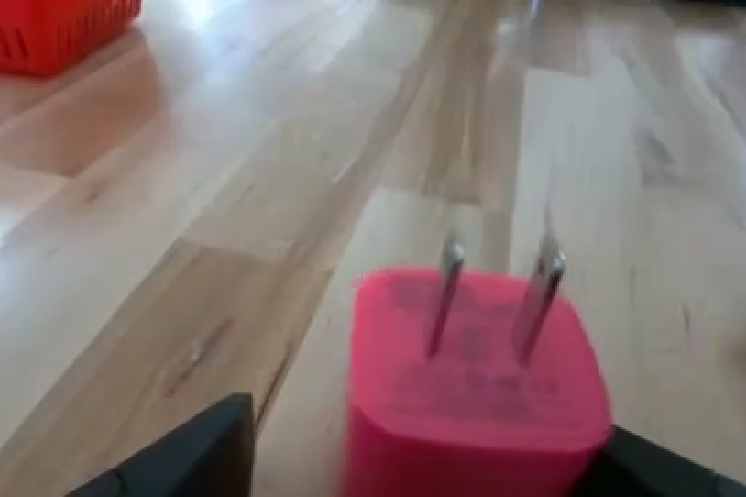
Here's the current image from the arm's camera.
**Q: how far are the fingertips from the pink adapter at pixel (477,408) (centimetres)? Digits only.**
3.7

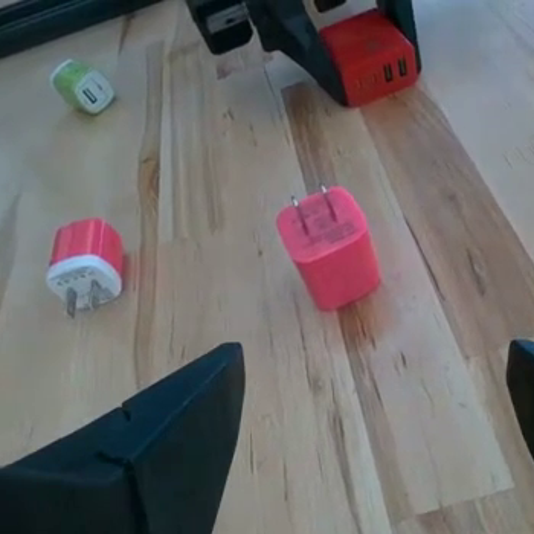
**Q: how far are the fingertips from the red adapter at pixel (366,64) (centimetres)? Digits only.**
23.4

